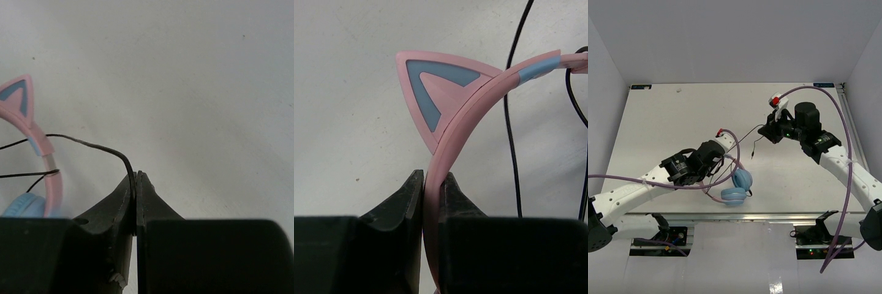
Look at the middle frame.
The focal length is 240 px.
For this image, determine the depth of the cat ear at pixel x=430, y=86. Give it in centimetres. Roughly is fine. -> In camera coordinates, the cat ear at pixel x=430, y=86 has a depth of 12 centimetres.
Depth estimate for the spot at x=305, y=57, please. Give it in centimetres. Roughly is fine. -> In this image, the depth of the spot at x=305, y=57 is roughly 39 centimetres.
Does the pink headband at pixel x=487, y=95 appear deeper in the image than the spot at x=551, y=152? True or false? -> False.
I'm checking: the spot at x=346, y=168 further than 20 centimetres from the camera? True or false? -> True.
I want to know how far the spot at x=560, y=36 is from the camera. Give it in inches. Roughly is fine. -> The range from the camera to the spot at x=560, y=36 is 10 inches.
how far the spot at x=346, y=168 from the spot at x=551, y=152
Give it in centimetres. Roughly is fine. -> The distance separating the spot at x=346, y=168 and the spot at x=551, y=152 is roughly 30 centimetres.
